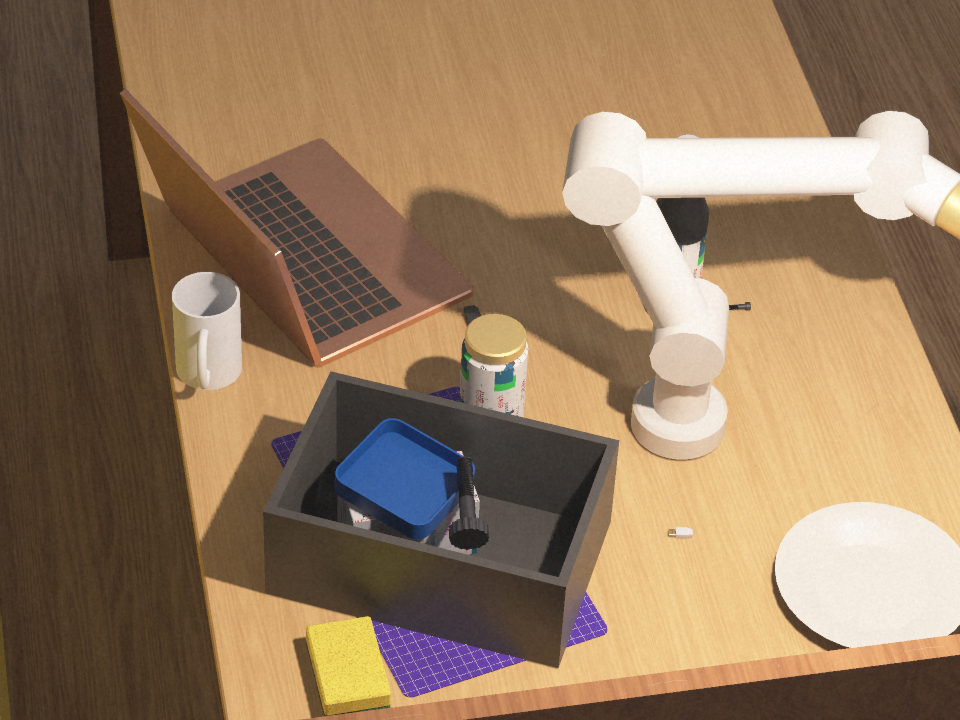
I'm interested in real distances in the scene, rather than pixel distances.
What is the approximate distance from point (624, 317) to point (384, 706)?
0.60 metres

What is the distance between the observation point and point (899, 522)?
279.7 cm

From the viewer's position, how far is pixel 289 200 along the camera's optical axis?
3.11m

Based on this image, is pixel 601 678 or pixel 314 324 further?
pixel 314 324

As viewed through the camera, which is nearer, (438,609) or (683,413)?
(438,609)

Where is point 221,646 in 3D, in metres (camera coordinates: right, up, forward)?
(-0.250, -0.277, 2.669)

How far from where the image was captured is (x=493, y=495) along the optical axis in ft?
9.22

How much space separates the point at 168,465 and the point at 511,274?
1001 mm

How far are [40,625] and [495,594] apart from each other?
4.063ft

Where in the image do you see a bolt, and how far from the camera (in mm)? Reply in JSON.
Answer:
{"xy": [468, 522], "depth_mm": 2634}

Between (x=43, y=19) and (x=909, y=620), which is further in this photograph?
(x=43, y=19)

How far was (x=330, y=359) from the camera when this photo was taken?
9.661 ft

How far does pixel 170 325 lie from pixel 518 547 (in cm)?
48.6

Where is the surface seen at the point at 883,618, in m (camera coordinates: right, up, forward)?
(0.398, -0.255, 2.720)

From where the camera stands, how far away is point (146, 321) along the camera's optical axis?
4.11 m

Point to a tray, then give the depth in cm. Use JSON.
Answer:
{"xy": [401, 478], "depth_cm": 271.2}

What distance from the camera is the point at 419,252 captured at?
3062 mm

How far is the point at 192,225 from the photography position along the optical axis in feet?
10.01

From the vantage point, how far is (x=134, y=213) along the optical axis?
4.14 m
